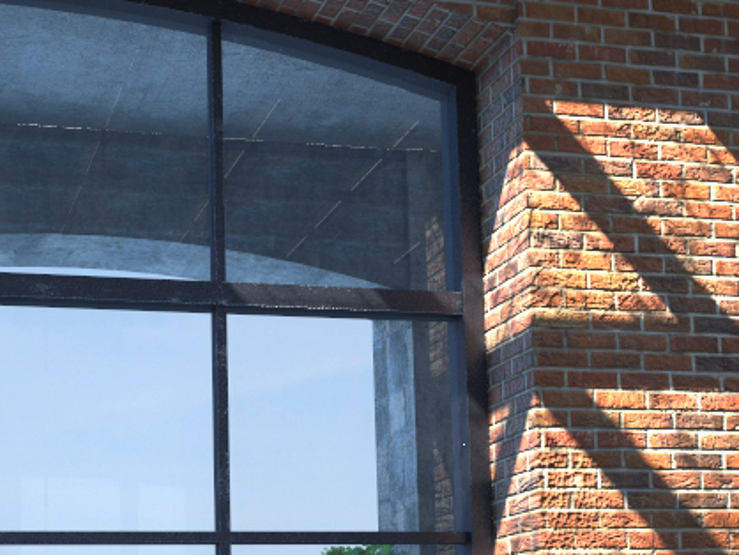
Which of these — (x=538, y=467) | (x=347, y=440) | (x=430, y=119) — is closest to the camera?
(x=538, y=467)

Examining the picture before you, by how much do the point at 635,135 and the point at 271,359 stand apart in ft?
4.74

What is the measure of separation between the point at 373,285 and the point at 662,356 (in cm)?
102

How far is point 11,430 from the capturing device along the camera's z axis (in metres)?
5.03

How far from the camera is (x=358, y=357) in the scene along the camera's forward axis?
215 inches

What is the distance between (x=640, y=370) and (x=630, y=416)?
162 millimetres

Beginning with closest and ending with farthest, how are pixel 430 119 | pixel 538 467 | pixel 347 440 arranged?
pixel 538 467 → pixel 347 440 → pixel 430 119

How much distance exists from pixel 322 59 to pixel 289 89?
0.57ft

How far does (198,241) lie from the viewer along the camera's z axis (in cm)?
538

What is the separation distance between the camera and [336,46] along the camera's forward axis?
5.62 metres

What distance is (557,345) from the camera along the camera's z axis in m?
5.16

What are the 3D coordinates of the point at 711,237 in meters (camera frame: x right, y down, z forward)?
(1.16, -0.13, 5.43)

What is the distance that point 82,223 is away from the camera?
17.3 ft

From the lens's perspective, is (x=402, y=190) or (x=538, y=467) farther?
(x=402, y=190)

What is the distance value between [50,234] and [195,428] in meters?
0.81

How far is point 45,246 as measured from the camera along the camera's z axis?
17.1 feet

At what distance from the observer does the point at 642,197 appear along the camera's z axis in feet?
17.7

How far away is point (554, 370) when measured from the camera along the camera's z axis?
5.13 meters

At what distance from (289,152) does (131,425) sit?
1.12 meters

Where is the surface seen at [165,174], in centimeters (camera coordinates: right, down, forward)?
(-70, -35, 540)

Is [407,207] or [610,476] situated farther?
[407,207]

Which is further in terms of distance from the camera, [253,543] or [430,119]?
[430,119]

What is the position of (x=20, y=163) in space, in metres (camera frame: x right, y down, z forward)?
(-1.16, -0.38, 5.26)
